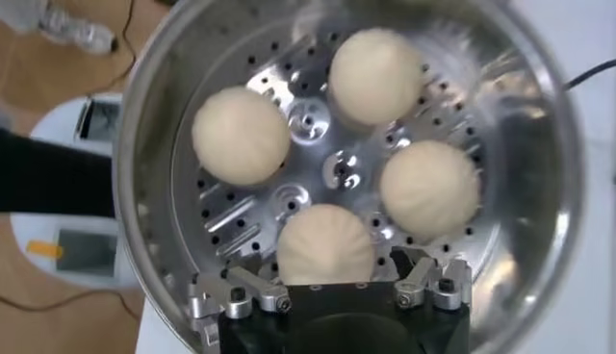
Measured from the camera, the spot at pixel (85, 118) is 92.5 cm away.
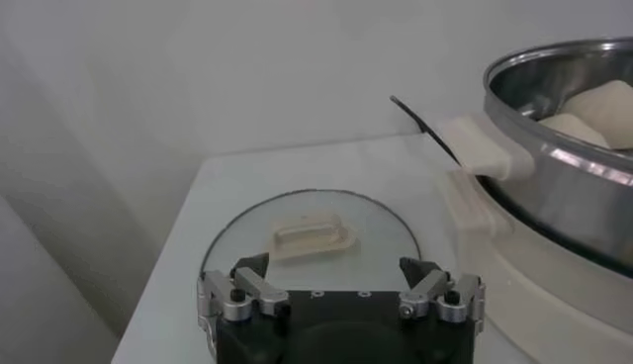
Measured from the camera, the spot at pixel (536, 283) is 26.5 cm away.
